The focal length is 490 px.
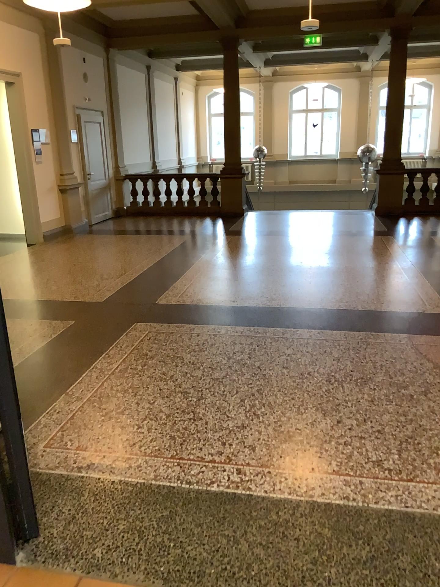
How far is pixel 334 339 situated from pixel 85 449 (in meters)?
2.11

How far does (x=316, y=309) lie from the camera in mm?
4477

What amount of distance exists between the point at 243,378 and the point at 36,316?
7.33 ft

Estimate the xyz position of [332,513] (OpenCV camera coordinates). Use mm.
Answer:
(473, 945, 2035)

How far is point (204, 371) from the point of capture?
3.32m

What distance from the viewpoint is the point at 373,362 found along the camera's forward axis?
3395mm

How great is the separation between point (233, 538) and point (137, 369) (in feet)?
5.42

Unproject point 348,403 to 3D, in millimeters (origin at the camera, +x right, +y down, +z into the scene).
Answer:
(759, 683, 2861)

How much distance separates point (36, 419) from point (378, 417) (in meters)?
1.95

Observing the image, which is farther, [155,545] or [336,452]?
[336,452]

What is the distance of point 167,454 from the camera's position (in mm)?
2439

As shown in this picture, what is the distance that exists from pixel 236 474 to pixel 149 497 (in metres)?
0.41

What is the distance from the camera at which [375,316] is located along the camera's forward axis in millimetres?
4258

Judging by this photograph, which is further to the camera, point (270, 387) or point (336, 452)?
point (270, 387)

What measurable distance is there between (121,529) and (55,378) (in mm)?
1558

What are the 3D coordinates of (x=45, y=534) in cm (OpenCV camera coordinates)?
(-69, 98, 194)

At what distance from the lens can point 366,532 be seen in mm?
1932

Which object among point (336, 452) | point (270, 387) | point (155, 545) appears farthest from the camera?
point (270, 387)

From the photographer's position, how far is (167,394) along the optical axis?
3.03 meters

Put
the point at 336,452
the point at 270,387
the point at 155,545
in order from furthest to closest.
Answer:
the point at 270,387
the point at 336,452
the point at 155,545

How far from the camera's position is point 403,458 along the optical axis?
236 centimetres

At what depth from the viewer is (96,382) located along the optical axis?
10.5 feet
